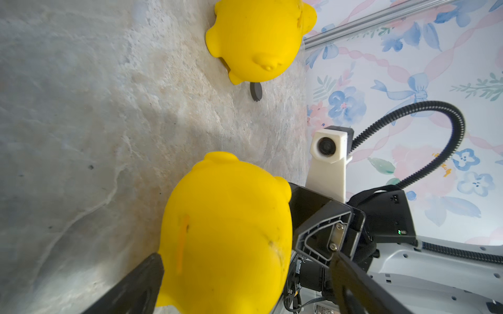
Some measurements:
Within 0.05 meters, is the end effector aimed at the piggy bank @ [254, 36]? no
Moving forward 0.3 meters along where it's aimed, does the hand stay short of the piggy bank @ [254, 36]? no
